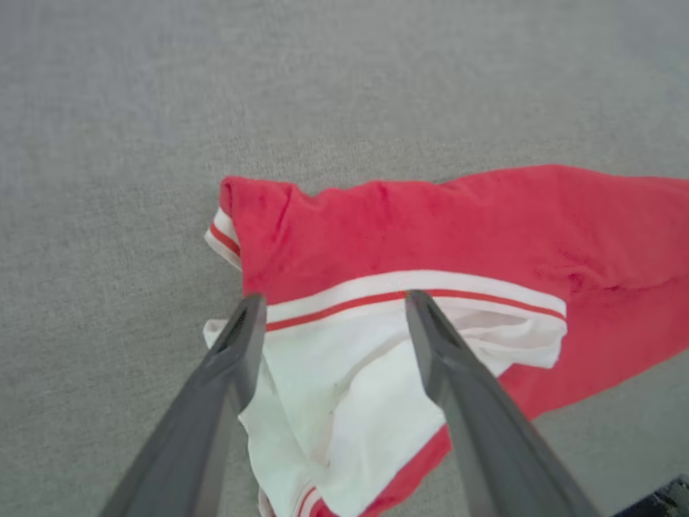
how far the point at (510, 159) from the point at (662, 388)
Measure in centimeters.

17.5 cm

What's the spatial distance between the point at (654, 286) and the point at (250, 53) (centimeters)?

30.2 cm

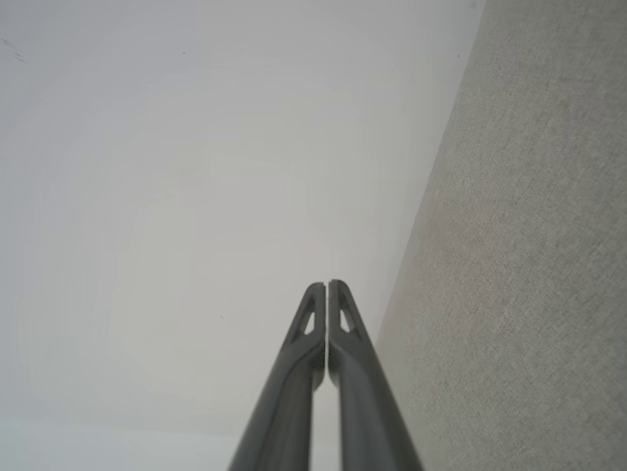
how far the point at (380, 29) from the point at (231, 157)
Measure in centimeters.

28.2 cm

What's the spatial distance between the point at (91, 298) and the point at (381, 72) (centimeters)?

63.3 cm

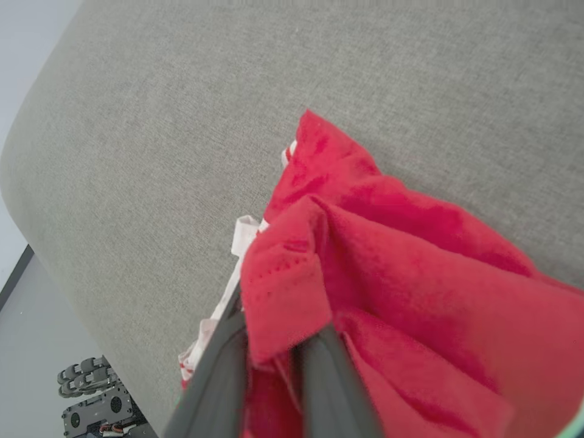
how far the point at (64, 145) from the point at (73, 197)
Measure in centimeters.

6.6 cm

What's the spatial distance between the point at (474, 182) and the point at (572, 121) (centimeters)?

4.9 cm

